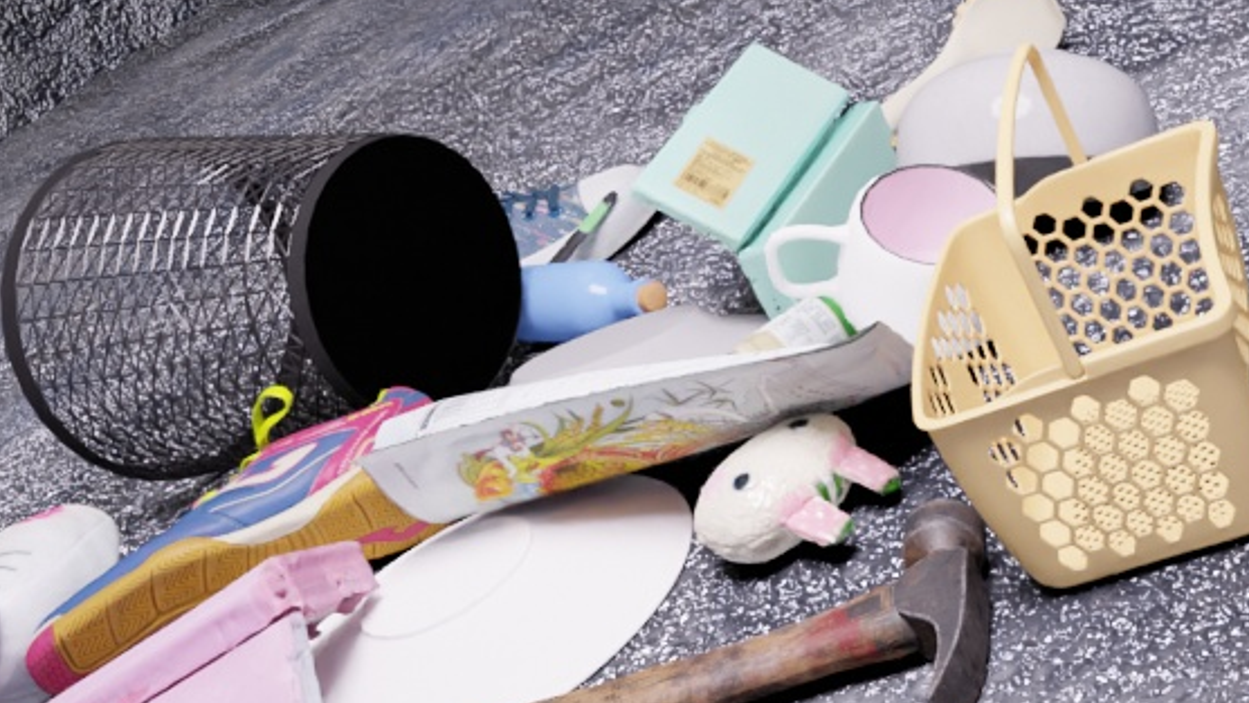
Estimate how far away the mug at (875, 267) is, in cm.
99.3
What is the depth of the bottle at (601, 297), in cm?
123.1
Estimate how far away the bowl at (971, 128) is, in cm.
104.9
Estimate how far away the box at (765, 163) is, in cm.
113.3
